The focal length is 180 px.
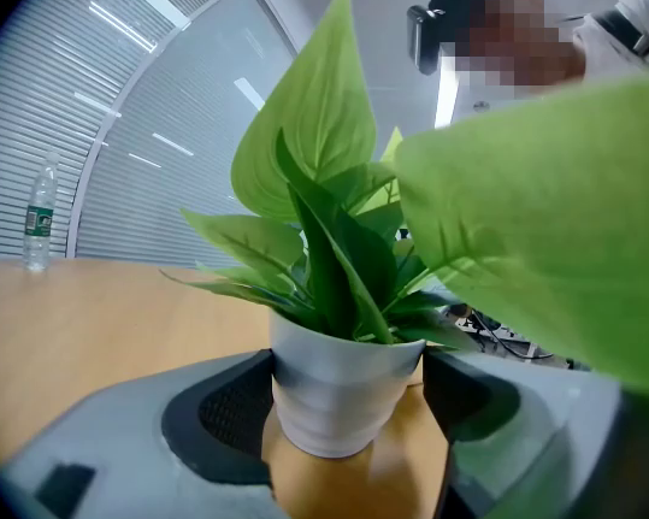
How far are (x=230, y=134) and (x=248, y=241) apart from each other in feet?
3.66

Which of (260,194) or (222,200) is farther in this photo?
(222,200)

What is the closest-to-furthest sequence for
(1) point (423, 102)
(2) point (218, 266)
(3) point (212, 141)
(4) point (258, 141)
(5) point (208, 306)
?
1. (4) point (258, 141)
2. (5) point (208, 306)
3. (3) point (212, 141)
4. (2) point (218, 266)
5. (1) point (423, 102)

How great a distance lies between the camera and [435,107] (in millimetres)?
1692

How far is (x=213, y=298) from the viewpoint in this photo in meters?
0.38

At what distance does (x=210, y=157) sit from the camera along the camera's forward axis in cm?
79.7

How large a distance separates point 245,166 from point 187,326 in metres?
0.26

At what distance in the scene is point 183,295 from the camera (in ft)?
1.13

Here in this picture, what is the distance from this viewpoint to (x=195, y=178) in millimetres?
762

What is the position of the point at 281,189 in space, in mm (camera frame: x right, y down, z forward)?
(-28, -43, 110)

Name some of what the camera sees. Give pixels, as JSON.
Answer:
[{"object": "bottle", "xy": [40, 217]}]

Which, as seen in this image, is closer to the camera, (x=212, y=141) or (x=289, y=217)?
(x=289, y=217)

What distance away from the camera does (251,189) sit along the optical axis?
11.0 cm

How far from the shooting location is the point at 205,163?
0.78m

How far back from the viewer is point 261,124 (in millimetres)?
92

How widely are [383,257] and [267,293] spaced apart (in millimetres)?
75

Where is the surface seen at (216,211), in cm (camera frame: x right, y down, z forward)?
(-58.3, -25.5, 91.0)

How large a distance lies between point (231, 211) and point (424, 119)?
2.71m
